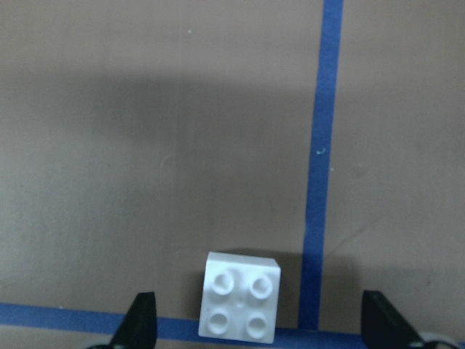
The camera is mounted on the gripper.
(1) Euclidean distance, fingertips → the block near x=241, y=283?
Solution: 0.018 m
